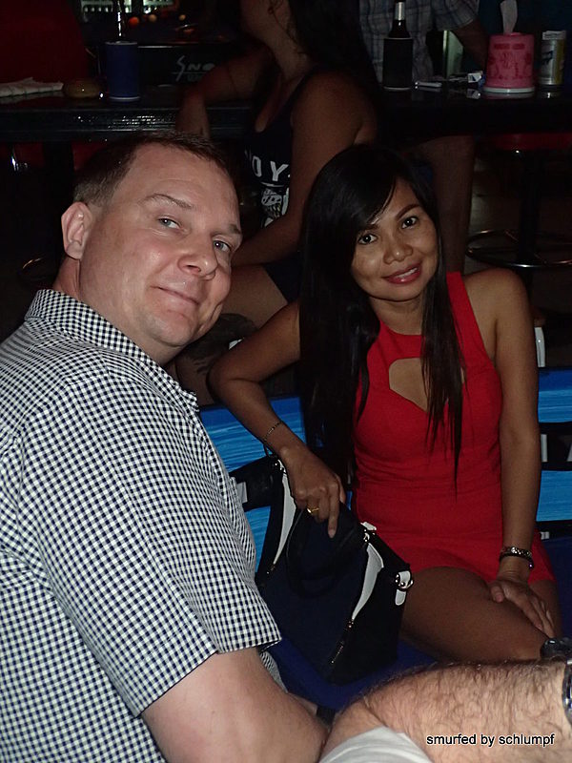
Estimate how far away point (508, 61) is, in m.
2.323
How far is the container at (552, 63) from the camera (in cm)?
265.5
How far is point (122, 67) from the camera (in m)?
2.347
